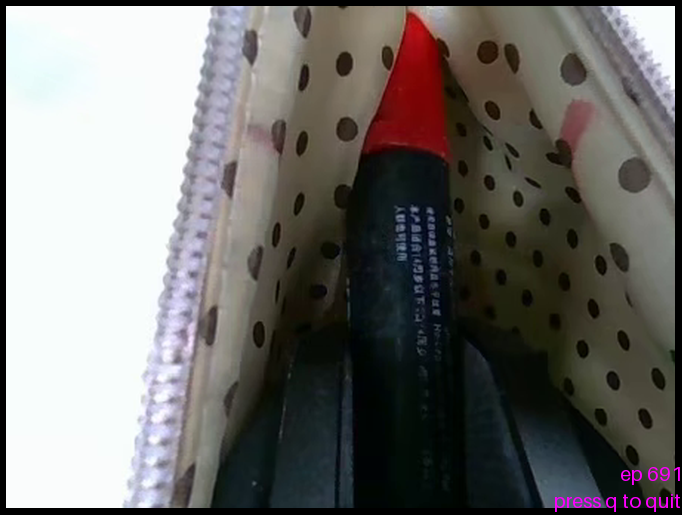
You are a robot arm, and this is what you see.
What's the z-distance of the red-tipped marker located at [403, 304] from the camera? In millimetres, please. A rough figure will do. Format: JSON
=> {"answer_mm": 84}
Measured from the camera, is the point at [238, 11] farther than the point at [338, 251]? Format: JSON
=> {"answer": false}
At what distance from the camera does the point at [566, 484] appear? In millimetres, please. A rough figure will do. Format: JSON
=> {"answer_mm": 58}
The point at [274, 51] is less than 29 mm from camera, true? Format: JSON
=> {"answer": false}
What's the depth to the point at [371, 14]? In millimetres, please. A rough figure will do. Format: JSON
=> {"answer_mm": 95}
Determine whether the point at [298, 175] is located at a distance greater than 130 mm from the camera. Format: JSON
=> {"answer": false}
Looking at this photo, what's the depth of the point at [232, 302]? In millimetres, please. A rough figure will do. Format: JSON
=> {"answer_mm": 68}
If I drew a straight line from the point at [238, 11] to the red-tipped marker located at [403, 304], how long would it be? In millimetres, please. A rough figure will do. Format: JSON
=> {"answer_mm": 43}
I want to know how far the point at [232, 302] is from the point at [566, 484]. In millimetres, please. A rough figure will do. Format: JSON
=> {"answer_mm": 41}
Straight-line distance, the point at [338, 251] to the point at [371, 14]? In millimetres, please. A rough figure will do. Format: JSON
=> {"answer_mm": 39}
